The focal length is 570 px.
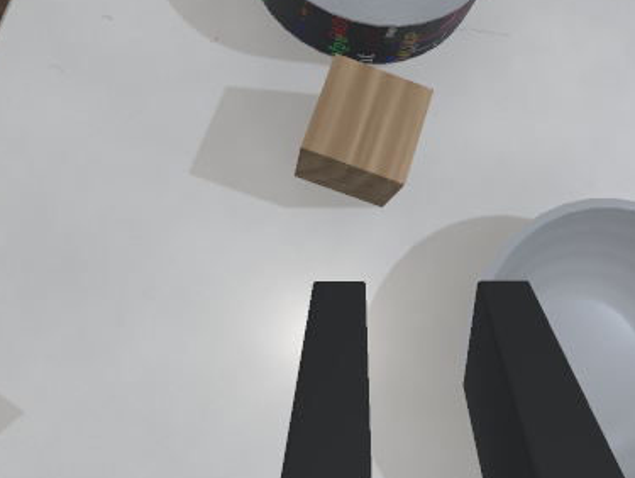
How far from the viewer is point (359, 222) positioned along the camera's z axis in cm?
18.9

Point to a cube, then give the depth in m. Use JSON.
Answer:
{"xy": [363, 131], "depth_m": 0.161}

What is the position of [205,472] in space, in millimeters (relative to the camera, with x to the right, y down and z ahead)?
(-31, 65, 173)

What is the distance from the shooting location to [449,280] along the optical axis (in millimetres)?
189

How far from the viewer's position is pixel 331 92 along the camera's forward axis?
0.162 meters

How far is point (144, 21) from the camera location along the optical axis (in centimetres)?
19.2

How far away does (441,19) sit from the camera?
171mm

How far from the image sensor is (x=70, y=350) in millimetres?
175

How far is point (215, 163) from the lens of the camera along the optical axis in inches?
7.37

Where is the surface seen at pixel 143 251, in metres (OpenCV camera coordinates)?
(-0.053, 0.003, 0.181)

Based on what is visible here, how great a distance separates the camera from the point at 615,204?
0.170 m
